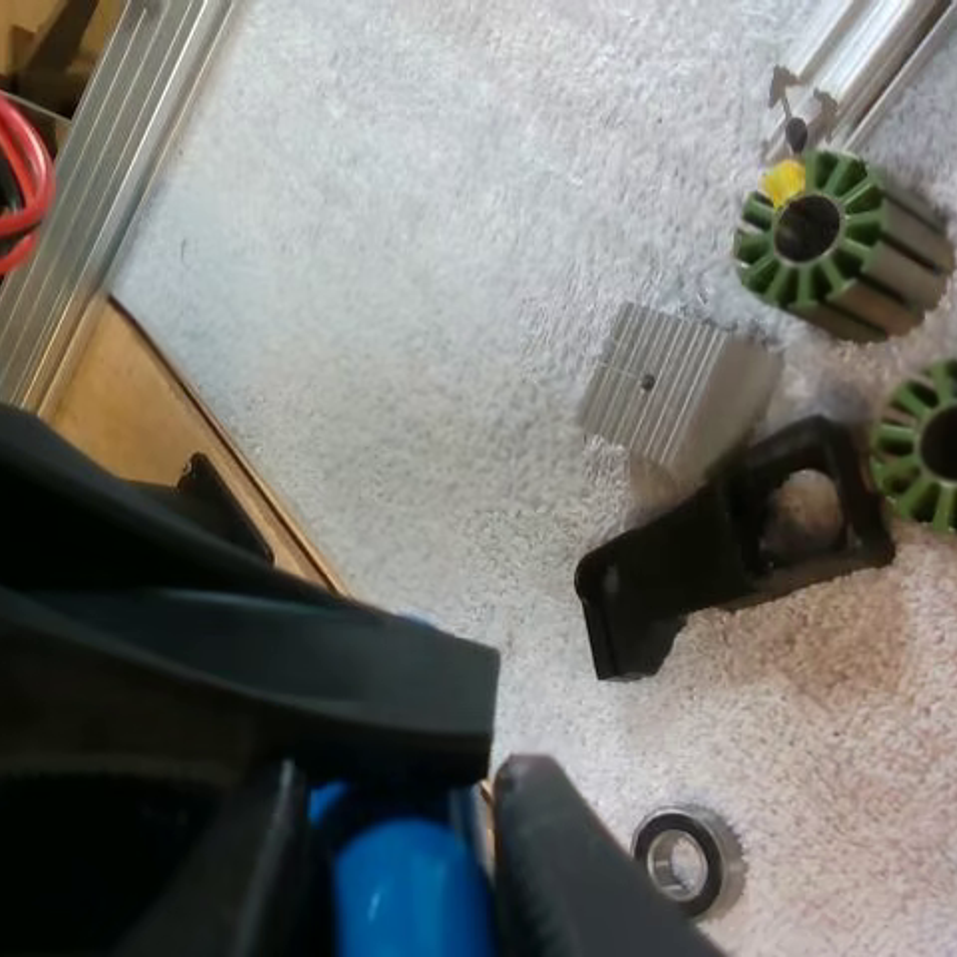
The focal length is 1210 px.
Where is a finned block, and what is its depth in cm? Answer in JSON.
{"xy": [678, 381], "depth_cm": 33.7}
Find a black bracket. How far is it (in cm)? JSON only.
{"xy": [734, 541], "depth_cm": 33.3}
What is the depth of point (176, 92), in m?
0.591
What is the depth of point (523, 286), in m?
0.421
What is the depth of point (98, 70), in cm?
62.4
